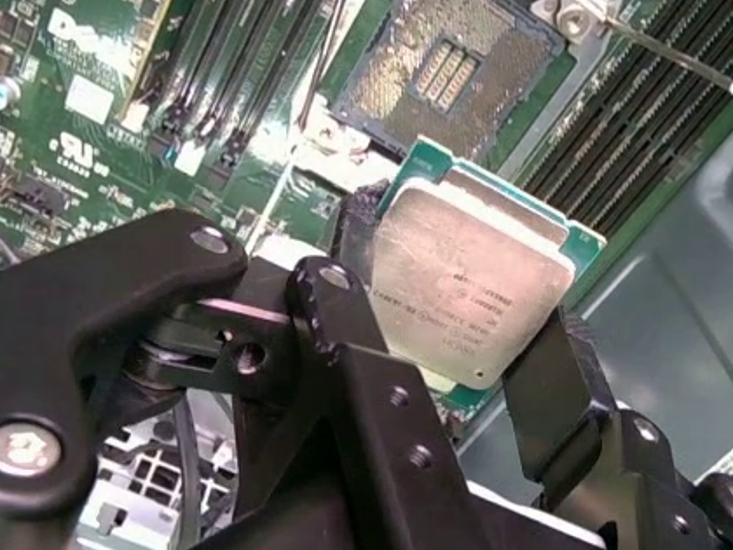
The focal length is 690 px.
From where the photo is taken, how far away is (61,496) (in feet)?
0.202

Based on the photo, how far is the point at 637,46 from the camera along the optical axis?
0.697 feet

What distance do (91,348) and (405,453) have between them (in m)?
0.039

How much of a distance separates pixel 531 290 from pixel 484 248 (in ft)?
0.047

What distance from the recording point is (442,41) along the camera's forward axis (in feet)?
0.709

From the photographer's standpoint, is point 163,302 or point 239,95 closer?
point 163,302

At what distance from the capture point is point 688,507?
0.317ft

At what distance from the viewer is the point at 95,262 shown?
0.092 m

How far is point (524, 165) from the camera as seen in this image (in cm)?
23.5

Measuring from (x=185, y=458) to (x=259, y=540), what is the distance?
0.598 ft

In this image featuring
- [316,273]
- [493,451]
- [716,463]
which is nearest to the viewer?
[316,273]

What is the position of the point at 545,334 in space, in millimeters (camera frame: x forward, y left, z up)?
(150, -39, -13)

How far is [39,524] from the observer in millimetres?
60

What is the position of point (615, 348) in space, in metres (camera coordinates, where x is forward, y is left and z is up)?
(0.231, -0.085, -0.025)

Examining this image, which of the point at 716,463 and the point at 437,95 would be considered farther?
the point at 437,95

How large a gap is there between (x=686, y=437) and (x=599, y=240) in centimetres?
7.1

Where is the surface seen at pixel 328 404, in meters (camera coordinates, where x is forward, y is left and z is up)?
(0.090, 0.005, -0.017)

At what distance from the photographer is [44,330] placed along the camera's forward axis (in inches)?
3.04

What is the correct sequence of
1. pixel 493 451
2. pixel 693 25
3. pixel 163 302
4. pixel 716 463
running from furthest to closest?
pixel 493 451 → pixel 693 25 → pixel 716 463 → pixel 163 302

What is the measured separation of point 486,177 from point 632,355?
0.358 feet

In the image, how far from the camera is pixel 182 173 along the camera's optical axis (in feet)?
0.809

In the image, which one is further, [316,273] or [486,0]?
[486,0]

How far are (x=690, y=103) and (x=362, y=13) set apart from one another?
0.109m
